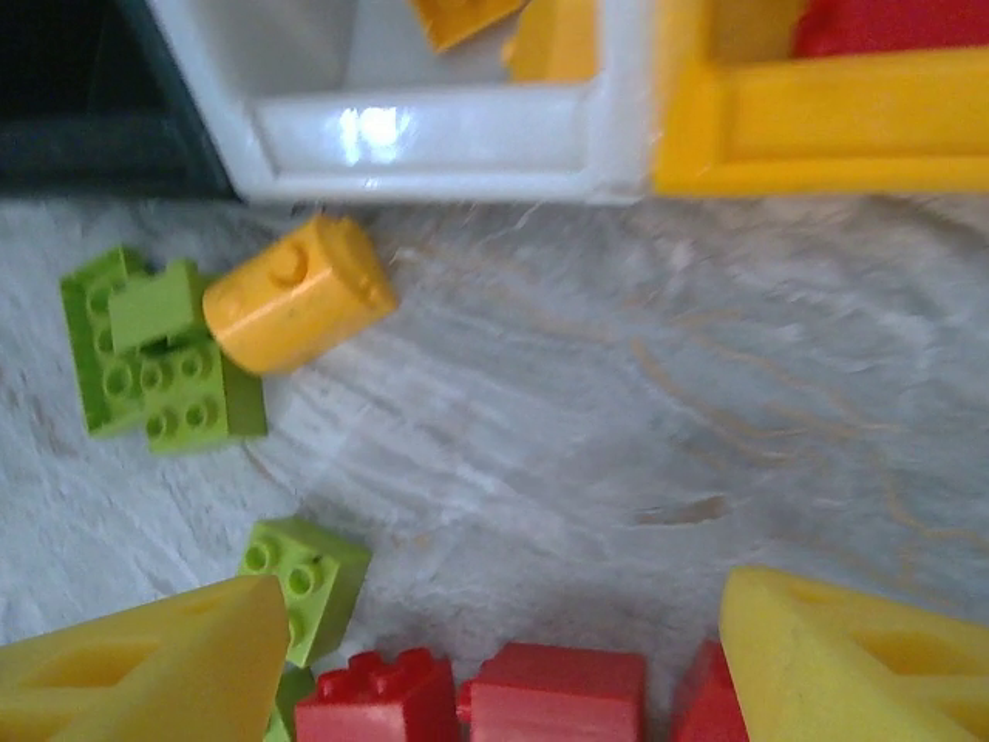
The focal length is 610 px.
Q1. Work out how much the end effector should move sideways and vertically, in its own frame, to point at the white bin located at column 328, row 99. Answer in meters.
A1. 0.045 m to the left and 0.069 m up.

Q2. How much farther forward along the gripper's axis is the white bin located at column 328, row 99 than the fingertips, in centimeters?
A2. 10.5 cm.

